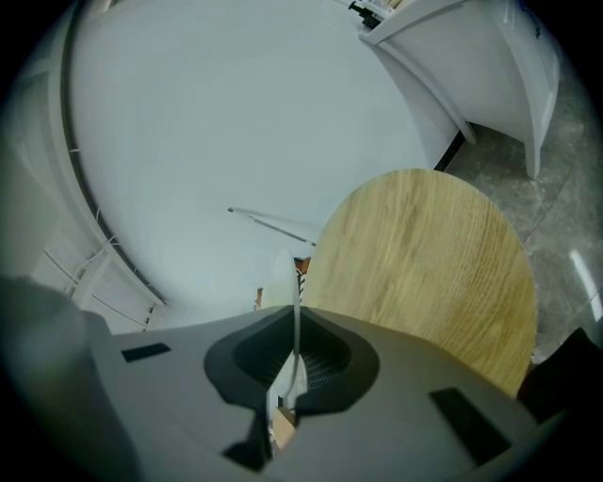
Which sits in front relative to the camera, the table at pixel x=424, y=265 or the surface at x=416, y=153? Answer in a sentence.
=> Comparing the table at pixel x=424, y=265 with the surface at x=416, y=153, the nearer to the camera is the table at pixel x=424, y=265.
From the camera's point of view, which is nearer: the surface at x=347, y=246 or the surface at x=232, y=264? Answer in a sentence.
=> Weighing the surface at x=347, y=246 against the surface at x=232, y=264 for camera distance, the nearer is the surface at x=347, y=246.
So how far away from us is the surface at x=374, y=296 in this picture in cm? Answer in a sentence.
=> The surface at x=374, y=296 has a depth from the camera of 22 centimetres.
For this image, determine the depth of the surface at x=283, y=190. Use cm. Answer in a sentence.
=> The scene depth at the surface at x=283, y=190 is 73 centimetres.
